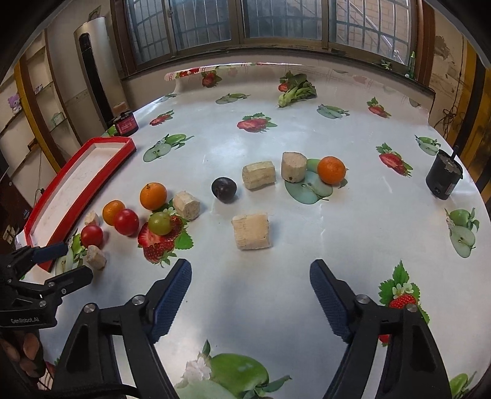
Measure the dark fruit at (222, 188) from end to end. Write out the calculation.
Actual size ~ 2.9 cm
Opposite edges: (212, 183), (235, 194)
Size in pixels = sqrt((235 - 212)**2 + (194 - 183)**2) = 25 px
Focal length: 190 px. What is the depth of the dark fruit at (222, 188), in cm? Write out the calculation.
Depth = focal length * actual size / size in pixels = 190 * 2.9 / 25 = 22.0 cm
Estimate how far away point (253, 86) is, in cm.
48.5
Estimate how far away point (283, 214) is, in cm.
19.9
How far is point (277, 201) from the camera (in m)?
0.211
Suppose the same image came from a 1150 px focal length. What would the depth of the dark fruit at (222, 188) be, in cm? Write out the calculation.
Depth = focal length * actual size / size in pixels = 1150 * 2.9 / 25 = 133.4 cm
